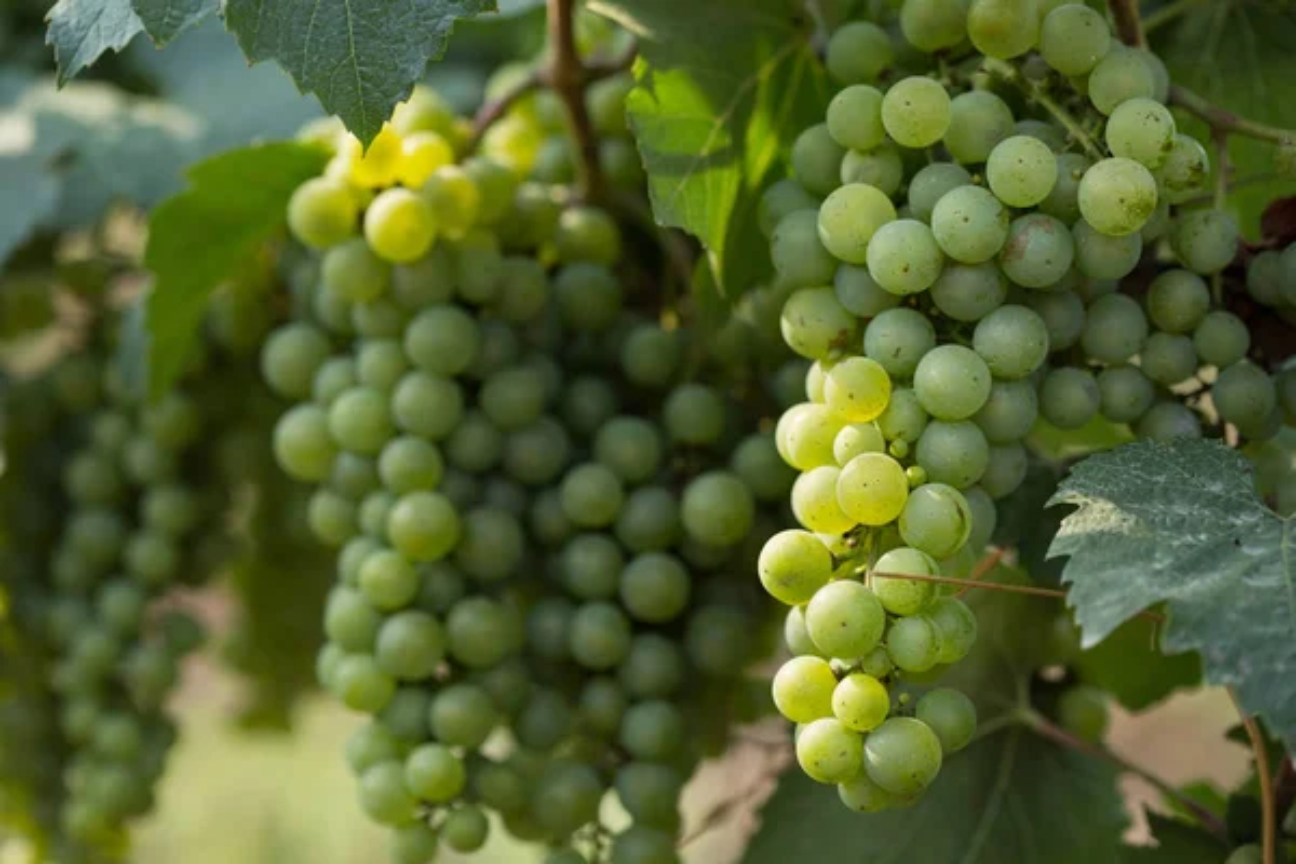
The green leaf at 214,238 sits 19 in from the camera.
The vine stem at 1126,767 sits 18 in from the camera.
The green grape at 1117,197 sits 14 in from the camera.
